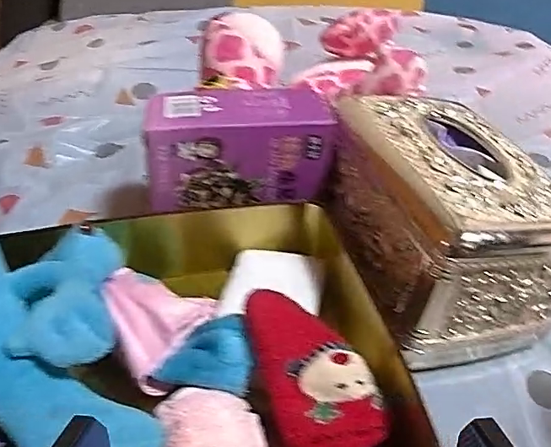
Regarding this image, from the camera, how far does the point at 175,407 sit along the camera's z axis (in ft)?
0.733

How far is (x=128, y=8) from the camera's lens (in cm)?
98.6

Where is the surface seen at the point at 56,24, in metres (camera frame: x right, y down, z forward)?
(-0.436, -0.410, 0.920)

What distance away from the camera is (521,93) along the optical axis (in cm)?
64.6

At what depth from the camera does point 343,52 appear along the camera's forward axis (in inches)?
17.36

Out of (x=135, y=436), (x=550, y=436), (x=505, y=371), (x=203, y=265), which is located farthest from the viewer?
(x=203, y=265)

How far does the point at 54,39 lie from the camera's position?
814 mm

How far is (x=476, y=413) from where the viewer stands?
0.864ft

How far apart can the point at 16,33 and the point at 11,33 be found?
1.7 cm

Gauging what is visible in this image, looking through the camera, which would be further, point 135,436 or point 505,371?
point 505,371

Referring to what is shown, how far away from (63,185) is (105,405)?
27.3 centimetres

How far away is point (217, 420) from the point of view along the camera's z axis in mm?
217

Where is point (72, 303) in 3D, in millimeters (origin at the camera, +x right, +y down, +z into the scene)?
(-94, 35, 226)

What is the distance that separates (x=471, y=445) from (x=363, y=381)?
136mm

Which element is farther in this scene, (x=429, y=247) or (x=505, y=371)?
(x=505, y=371)

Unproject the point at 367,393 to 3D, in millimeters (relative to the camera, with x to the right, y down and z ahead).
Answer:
(43, 78, 228)

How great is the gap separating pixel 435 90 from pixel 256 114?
429 mm

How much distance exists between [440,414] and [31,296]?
22.9cm

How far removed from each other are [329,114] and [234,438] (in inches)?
8.25

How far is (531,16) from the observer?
3.149 ft

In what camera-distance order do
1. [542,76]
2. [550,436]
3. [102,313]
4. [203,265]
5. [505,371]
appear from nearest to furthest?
[102,313]
[550,436]
[505,371]
[203,265]
[542,76]

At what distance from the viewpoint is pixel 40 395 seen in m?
0.204

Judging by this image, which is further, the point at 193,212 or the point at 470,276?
the point at 193,212
